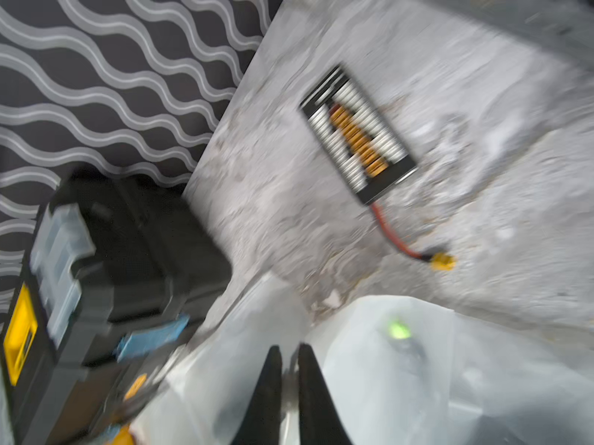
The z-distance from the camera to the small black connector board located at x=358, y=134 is 27.5 centimetres.
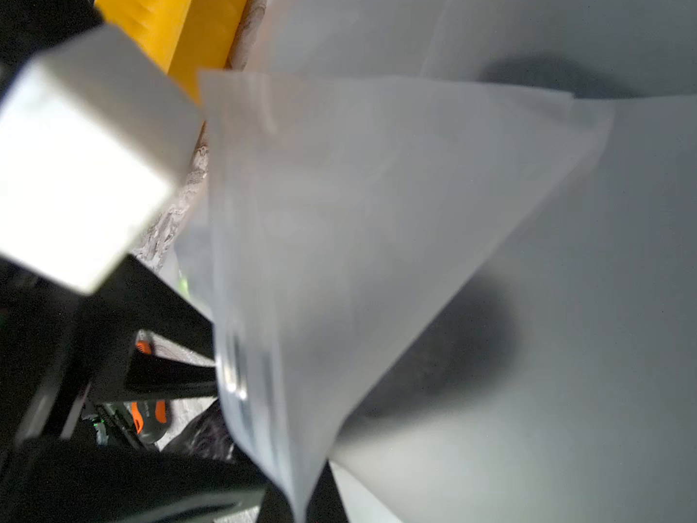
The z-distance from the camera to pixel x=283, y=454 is 8.2 centimetres.
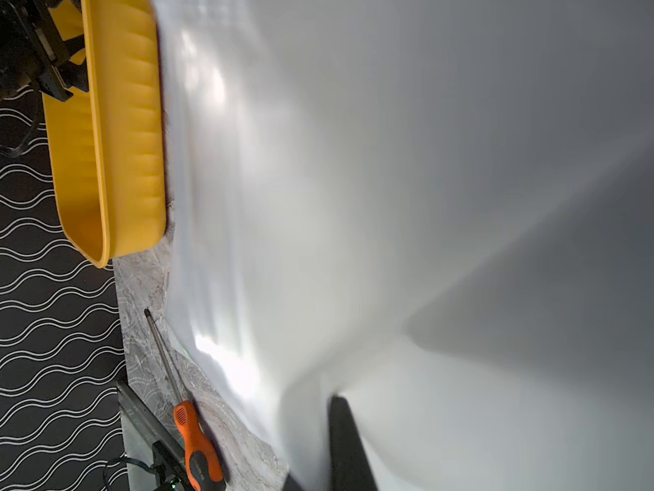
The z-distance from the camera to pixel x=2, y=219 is 53.7 centimetres.
